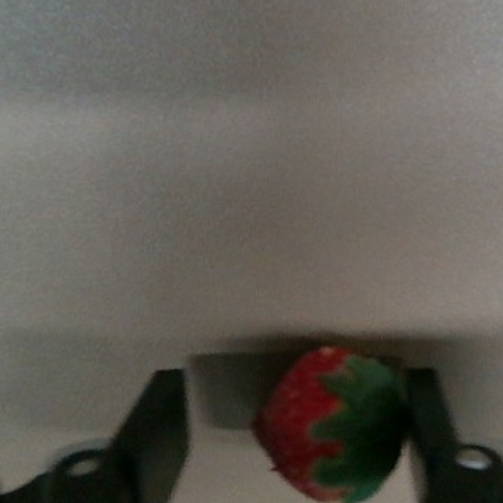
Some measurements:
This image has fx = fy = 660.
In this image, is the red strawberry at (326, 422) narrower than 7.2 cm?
Yes
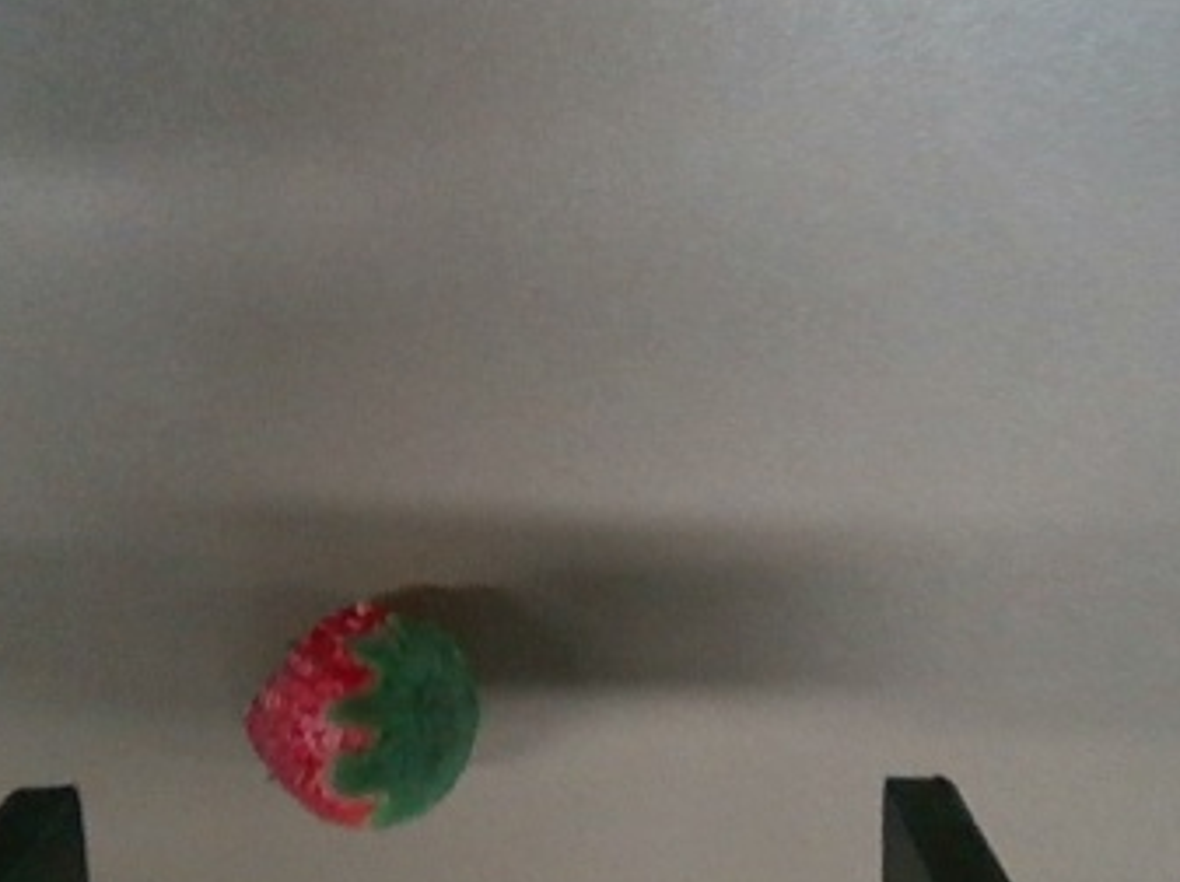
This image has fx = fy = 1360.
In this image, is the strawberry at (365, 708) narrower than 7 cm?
Yes
